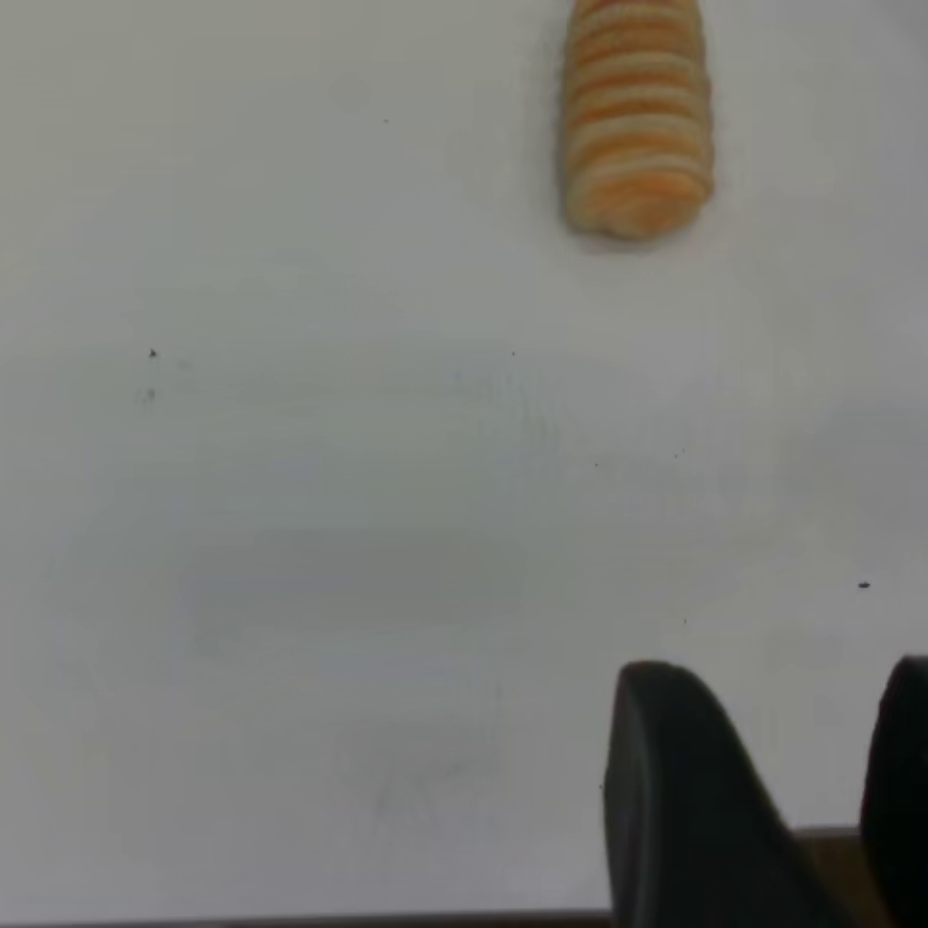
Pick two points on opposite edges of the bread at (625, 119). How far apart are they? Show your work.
Actual size ≈ 6.2 cm
Edge pixels: (563, 119), (710, 119)
Size in the image = 710 − 563 = 147 px
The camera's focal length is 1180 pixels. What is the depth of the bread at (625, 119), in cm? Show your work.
Distance from the camera = focal length × actual size / size in the image = 1180 × 6.2 / 147 = 49.8 cm
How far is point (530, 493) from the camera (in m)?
0.47
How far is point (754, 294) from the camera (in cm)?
51.1
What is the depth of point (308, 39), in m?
0.59
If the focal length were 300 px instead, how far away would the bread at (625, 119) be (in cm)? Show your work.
Distance from the camera = focal length × actual size / size in the image = 300 × 6.2 / 147 = 12.7 cm
